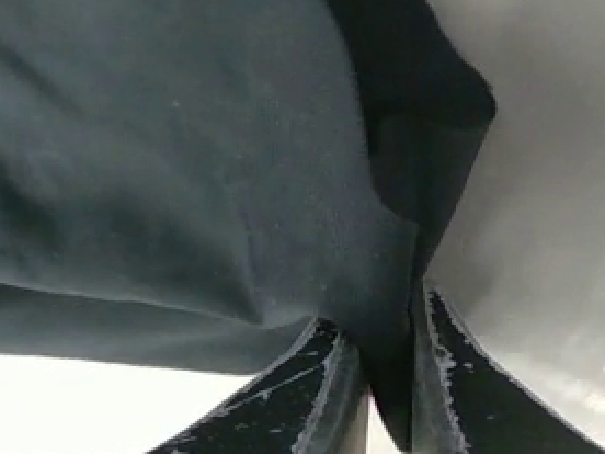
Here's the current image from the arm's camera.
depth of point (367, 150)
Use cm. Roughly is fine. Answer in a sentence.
Point (367, 150) has a depth from the camera of 14 cm.
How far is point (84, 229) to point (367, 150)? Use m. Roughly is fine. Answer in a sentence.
Point (84, 229) and point (367, 150) sit about 0.07 m from each other.
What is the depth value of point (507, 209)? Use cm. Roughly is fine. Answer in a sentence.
Measured from the camera, point (507, 209) is 14 cm away.
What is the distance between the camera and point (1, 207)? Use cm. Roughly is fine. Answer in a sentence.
Point (1, 207) is at a depth of 18 cm.
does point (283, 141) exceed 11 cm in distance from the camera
yes
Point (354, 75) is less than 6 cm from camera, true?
no
